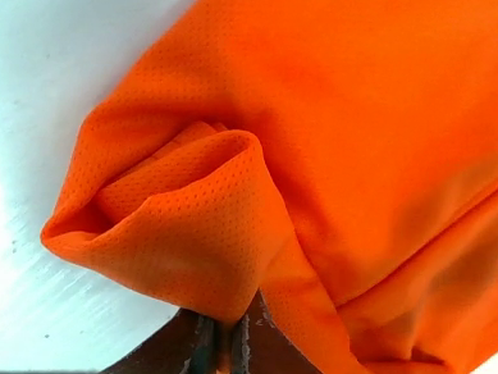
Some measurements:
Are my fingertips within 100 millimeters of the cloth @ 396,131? yes
